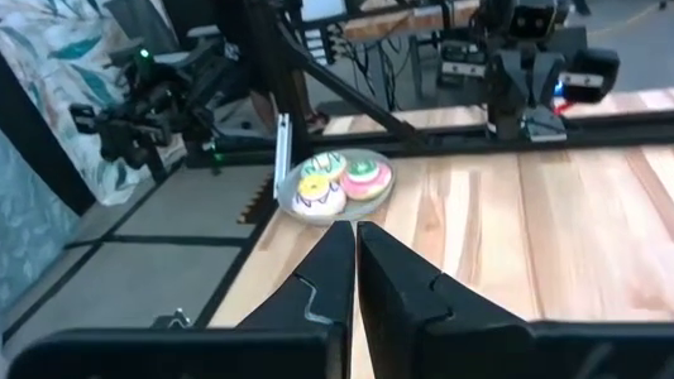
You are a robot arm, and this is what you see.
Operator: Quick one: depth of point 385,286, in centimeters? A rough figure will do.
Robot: 8 centimeters
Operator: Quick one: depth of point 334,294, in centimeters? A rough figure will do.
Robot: 7 centimeters
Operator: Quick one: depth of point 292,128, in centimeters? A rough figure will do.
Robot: 75 centimeters
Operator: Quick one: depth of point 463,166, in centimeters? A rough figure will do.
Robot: 67 centimeters
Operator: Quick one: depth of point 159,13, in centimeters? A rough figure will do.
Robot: 275 centimeters
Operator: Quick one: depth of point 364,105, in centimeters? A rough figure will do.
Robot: 70 centimeters
